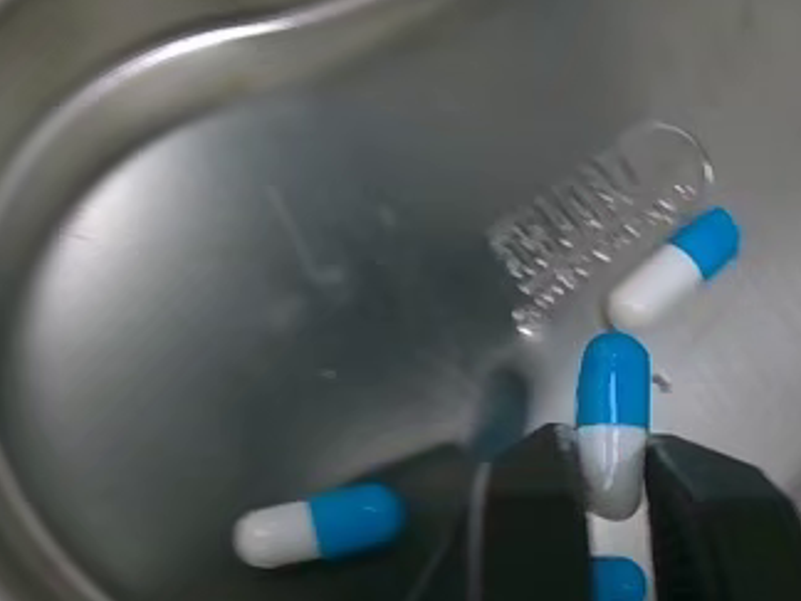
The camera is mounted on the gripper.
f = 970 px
In pixel coordinates with the origin at the top-left and y increasing downward, which has the larger y value: the small blue-and-white capsule near column 614, row 377 or the blue-white capsule near column 344, row 520? -> the blue-white capsule
If the wrist camera rolled 180 degrees about its lens axis, on which side of the small blue-and-white capsule near column 614, row 377 would the blue-white capsule near column 344, row 520 appear, right or left? -> right
